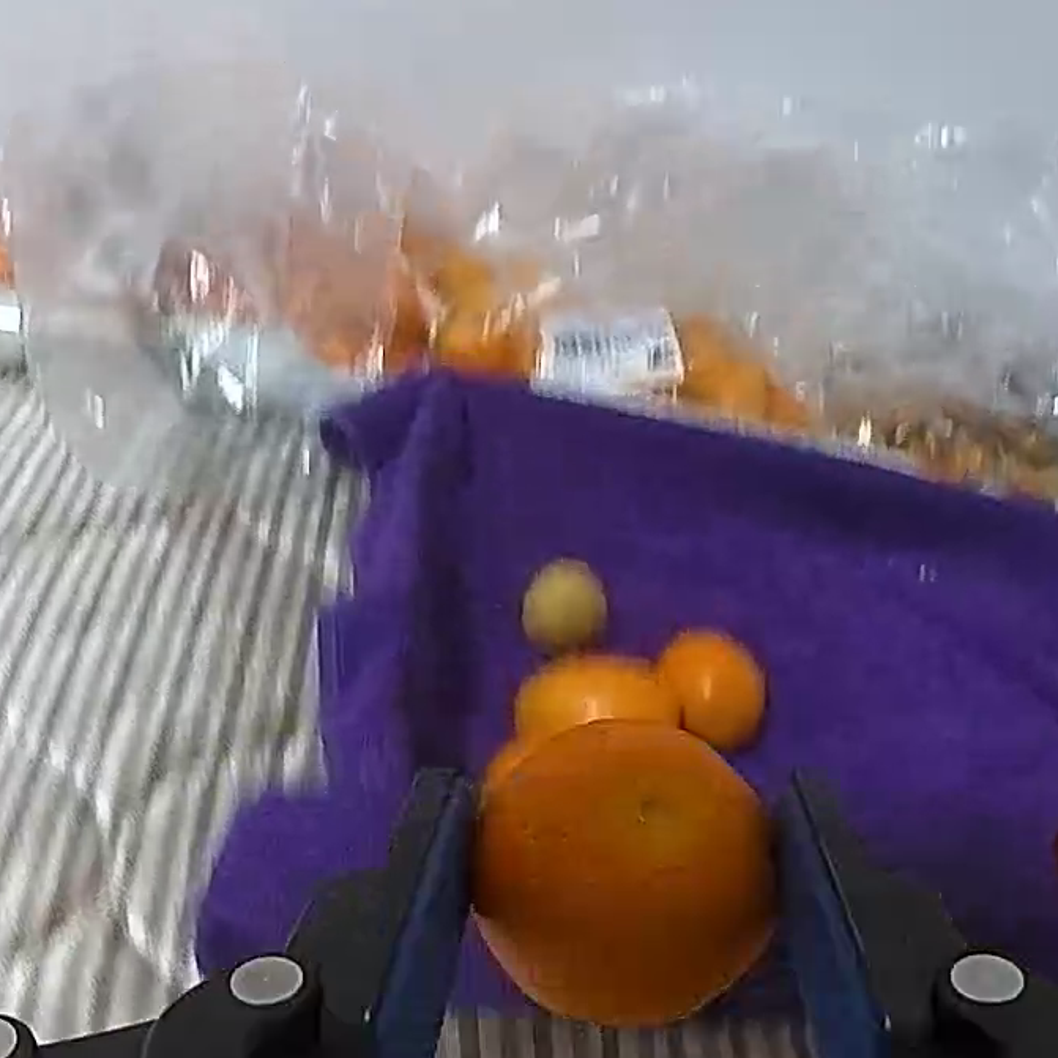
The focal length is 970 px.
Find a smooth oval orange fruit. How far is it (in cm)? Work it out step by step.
Position in the image: (573, 689)
Opposite edges: (517, 700), (663, 686)
Apparent size = √((663 − 517)² + (700 − 686)²) = 147 px
Real size ≈ 3.7 cm
Distance = focal length × real size ÷ apparent size = 970 × 3.7 ÷ 147 = 24.4 cm
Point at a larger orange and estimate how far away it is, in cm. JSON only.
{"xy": [625, 882], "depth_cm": 10.4}
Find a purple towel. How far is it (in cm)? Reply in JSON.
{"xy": [949, 647], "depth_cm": 34.1}
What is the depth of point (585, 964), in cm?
10.6
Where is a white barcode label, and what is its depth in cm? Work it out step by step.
Position in the image: (625, 355)
Opposite edges: (537, 360), (680, 350)
Apparent size = √((680 − 537)² + (360 − 350)²) = 143 px
Real size ≈ 6.0 cm
Distance = focal length × real size ÷ apparent size = 970 × 6.0 ÷ 143 = 40.7 cm
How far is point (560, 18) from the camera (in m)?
0.391
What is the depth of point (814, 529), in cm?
36.4
